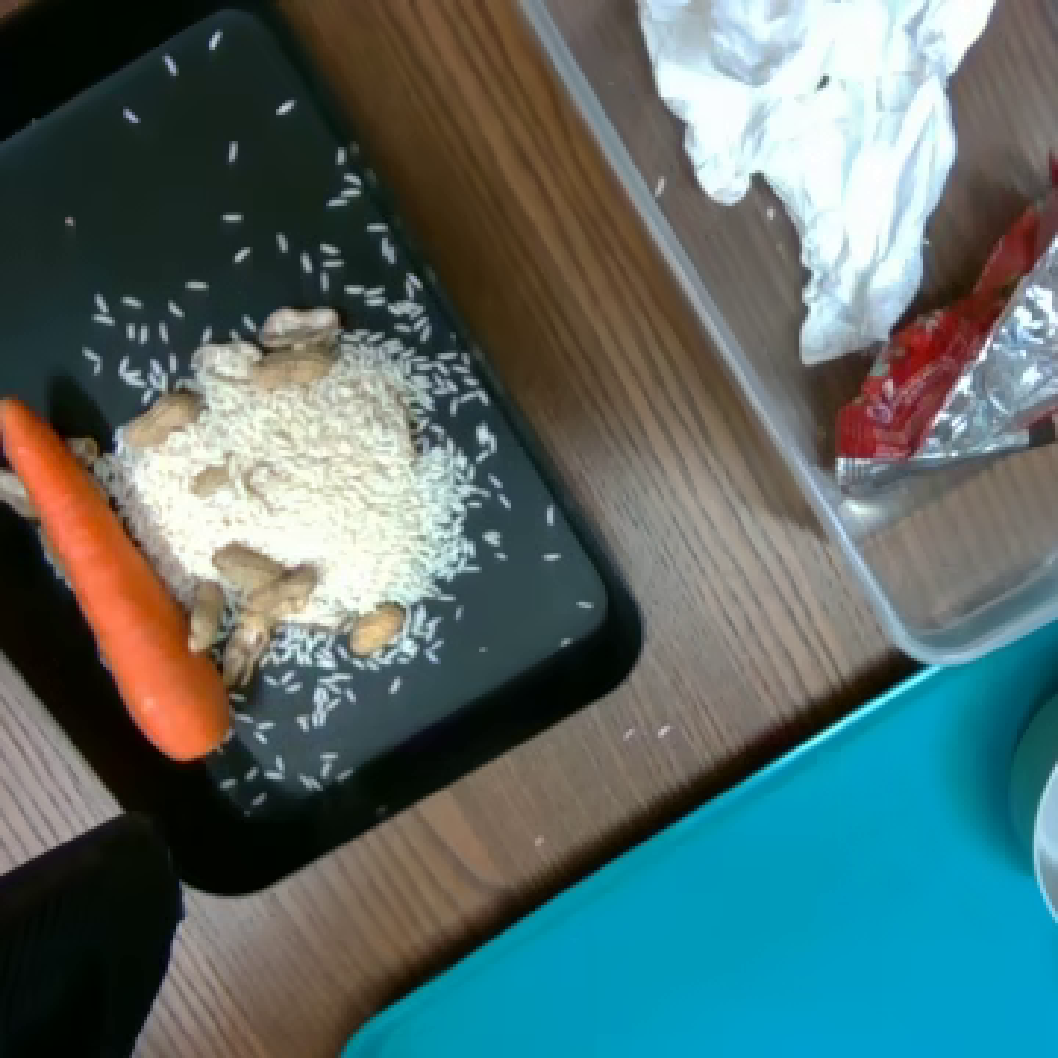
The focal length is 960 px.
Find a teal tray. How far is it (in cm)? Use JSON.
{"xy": [821, 924], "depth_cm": 39.0}
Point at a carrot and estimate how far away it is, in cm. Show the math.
Location: (168, 677)
Endpoints: (35, 413), (204, 753)
Span in the image = √((204 − 35)² + (753 − 413)²) = 380 px
Physical span ≈ 12.7 cm
Depth = focal length × physical span / span in the image = 960 × 12.7 / 380 = 32.1 cm
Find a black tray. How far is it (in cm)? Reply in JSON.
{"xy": [24, 189], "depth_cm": 31.5}
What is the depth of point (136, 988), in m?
0.09
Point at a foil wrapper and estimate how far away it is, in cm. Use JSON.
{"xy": [1024, 365], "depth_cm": 31.3}
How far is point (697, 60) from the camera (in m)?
0.30
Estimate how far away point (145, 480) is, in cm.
33.0
